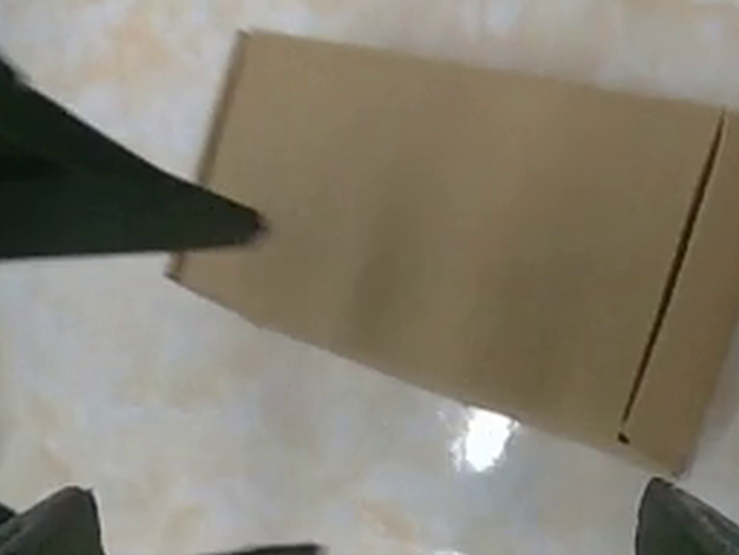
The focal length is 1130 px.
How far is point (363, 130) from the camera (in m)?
0.349
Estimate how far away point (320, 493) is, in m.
0.408
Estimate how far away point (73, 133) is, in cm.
25.0
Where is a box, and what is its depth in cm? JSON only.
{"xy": [530, 245], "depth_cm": 31.3}
